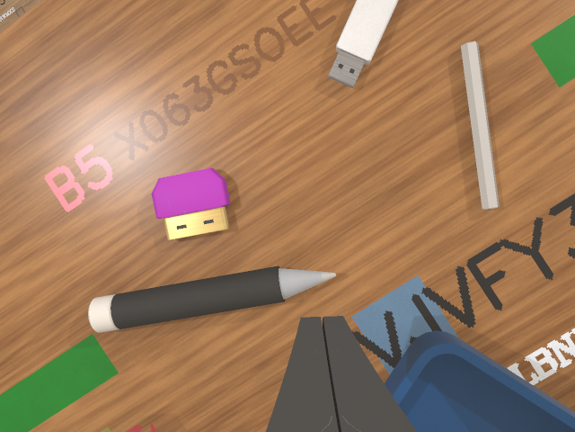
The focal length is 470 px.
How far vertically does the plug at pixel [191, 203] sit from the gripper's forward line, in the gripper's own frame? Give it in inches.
0.7 up
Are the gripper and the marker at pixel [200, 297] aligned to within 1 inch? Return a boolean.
False
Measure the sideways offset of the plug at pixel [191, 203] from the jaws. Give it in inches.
2.1 left
